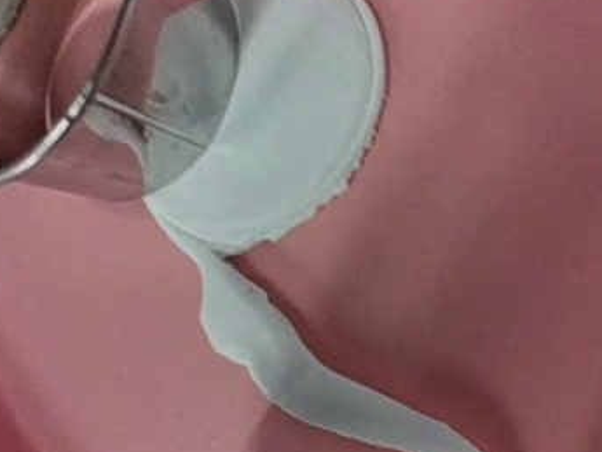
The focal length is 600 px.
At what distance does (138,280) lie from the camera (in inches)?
4.95

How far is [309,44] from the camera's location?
0.115 meters

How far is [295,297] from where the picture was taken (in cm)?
11.4

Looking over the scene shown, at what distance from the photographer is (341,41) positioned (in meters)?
0.113

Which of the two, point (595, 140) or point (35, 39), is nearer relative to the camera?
point (595, 140)

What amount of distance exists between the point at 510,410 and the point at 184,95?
82 mm

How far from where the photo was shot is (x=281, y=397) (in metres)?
0.113

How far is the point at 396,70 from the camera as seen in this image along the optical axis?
0.110 meters

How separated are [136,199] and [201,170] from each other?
0.054 feet

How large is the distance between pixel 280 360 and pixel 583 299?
2.27 inches

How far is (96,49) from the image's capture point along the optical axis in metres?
0.127

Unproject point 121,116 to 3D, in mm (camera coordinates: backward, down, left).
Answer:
(-94, -18, 29)

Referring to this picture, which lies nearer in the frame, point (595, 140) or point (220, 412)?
point (595, 140)

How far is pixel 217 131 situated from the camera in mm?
120

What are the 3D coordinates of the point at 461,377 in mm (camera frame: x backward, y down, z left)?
(-102, 27, -28)

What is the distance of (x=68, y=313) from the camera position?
5.18 inches

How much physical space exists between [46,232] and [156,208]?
0.033 m

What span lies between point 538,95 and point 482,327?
0.043 meters

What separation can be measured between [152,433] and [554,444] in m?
0.082

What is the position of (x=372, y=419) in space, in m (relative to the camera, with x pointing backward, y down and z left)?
(-0.107, 0.036, -0.013)

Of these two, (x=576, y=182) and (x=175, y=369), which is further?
(x=175, y=369)
